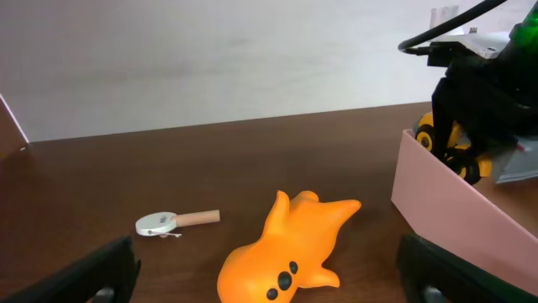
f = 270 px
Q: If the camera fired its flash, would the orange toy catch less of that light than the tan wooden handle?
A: no
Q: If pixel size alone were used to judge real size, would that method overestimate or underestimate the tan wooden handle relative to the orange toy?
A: underestimate
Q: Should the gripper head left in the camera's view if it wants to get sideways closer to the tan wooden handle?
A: yes
